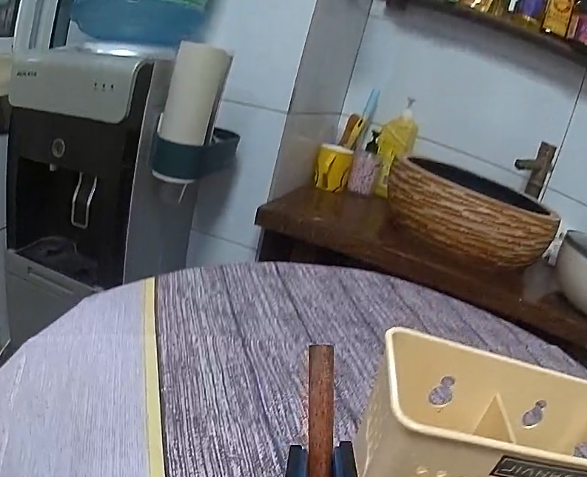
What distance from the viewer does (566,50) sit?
912mm

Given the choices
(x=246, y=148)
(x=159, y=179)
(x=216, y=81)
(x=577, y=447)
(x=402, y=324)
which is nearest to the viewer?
(x=577, y=447)

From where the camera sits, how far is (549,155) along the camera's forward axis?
0.991m

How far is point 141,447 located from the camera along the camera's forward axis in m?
0.284

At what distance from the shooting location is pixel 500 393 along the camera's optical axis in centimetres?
21.4

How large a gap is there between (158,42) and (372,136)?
0.567 m

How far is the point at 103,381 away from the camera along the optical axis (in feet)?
1.100

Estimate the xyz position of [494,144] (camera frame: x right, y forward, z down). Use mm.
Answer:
(521, 1110, -270)

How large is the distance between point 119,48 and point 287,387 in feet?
2.148

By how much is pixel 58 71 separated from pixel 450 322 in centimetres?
74.1

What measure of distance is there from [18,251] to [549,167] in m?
1.234

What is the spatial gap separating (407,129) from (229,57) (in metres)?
0.582

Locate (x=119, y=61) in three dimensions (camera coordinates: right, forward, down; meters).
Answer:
(-0.270, 0.644, -0.289)

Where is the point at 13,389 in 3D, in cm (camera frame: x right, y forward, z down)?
(-22.8, 30.1, 10.8)

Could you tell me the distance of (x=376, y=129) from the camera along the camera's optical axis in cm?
120.5

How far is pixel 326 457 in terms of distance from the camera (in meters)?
0.103

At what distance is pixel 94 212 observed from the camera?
75.5 cm

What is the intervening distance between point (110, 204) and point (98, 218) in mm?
45

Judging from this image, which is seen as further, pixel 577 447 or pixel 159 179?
pixel 159 179

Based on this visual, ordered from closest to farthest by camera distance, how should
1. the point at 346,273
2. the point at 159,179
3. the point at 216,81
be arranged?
the point at 346,273
the point at 216,81
the point at 159,179

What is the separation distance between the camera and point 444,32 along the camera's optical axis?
1081mm

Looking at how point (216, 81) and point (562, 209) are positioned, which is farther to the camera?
point (562, 209)

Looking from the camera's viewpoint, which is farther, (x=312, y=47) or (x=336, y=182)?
(x=336, y=182)
